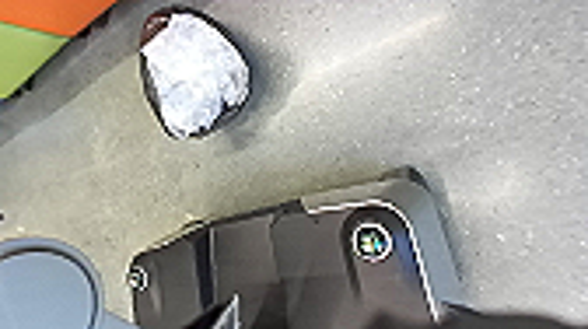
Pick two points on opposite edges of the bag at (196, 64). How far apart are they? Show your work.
Physical size ≈ 22.6 cm
Edge pixels: (148, 91), (234, 44)
Apparent size = √((234 − 148)² + (91 − 44)²) = 98 px
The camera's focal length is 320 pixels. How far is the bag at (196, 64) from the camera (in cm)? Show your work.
Depth = focal length × physical size / apparent size = 320 × 22.6 / 98 = 73.8 cm
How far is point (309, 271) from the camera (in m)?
0.489
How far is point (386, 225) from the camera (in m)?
0.425
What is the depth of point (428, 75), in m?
0.652
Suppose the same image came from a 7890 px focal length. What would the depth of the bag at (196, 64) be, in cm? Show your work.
Depth = focal length × physical size / apparent size = 7890 × 22.6 / 98 = 1819.5 cm
